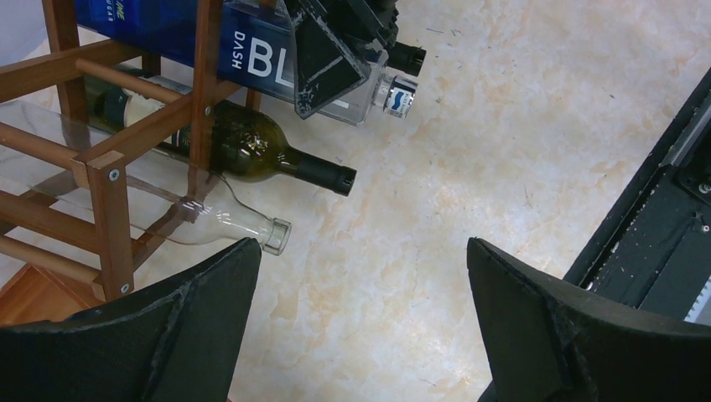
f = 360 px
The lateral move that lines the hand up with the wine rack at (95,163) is 152 millimetres left.
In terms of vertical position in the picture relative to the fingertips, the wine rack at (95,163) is further up.
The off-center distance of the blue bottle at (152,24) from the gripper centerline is 180 millimetres left.
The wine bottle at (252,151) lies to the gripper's left.
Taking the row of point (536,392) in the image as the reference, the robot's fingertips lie above it.
